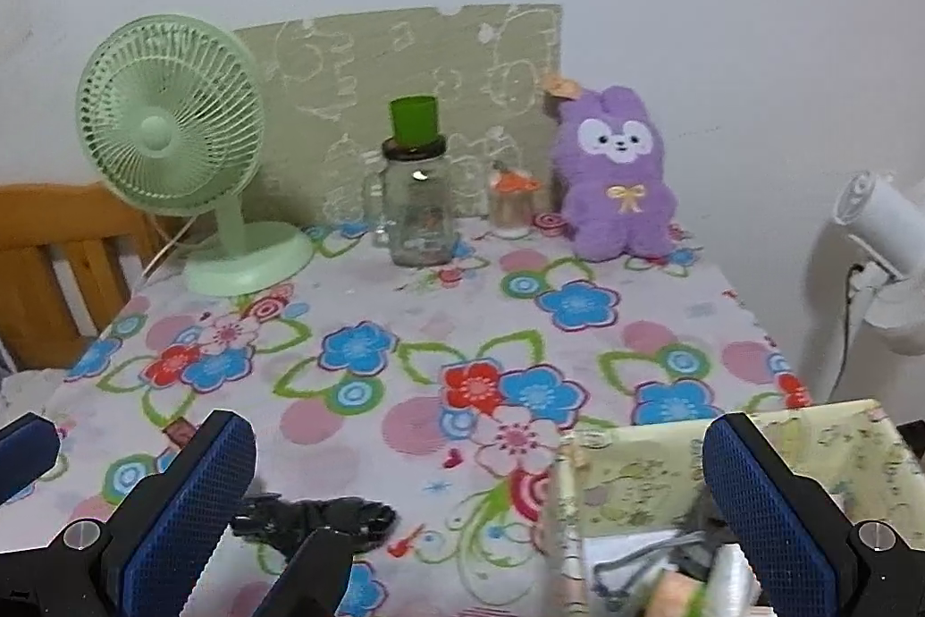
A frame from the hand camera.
> From this view, does the purple plush toy appear narrower than 2.1 inches?
nope
> Toward the pale patterned storage box @ (618, 477): must the green fan shift left or right in the frame?
right
> To end up at the purple plush toy, does the pale patterned storage box @ (618, 477) have to move farther from the camera or closer to it?
farther
